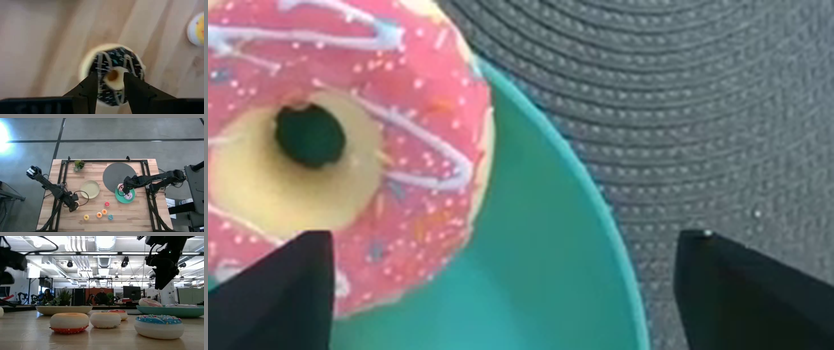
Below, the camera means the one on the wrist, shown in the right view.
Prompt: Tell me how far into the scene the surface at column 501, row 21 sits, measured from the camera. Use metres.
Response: About 0.210 m.

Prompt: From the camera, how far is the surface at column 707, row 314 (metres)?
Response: 0.106 m or so.

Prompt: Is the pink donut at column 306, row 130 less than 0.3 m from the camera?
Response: Yes.

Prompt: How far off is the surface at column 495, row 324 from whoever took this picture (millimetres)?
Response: I'd estimate 202 mm.

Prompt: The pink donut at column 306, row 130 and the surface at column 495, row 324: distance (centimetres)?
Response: ~7.5 cm

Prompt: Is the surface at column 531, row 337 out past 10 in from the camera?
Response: No.

